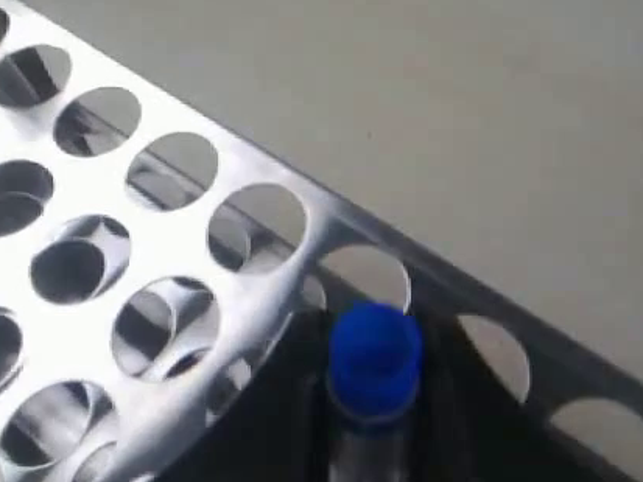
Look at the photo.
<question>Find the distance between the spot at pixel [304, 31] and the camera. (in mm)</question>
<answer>330 mm.</answer>
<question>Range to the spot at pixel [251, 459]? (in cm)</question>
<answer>It's roughly 7.9 cm from the lens.</answer>
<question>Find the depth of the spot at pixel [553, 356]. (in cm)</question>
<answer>Somewhere near 14.1 cm.</answer>
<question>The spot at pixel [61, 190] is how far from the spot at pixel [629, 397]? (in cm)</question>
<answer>Best guess: 13.2 cm.</answer>
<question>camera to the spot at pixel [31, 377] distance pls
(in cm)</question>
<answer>Around 16.2 cm.</answer>
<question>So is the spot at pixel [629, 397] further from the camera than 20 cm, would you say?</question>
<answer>nope</answer>
